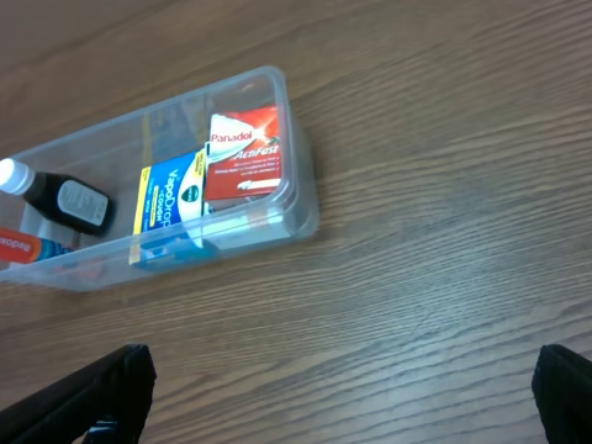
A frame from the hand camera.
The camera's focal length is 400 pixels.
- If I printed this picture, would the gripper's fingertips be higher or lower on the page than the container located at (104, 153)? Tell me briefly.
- The gripper's fingertips are lower in the picture.
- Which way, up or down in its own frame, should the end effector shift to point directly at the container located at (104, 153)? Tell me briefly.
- It's down in the gripper's frame.
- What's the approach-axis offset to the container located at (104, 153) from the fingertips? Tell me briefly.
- 13.0 inches forward.
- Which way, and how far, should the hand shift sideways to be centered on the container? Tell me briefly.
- Looks like 9.6 inches left.
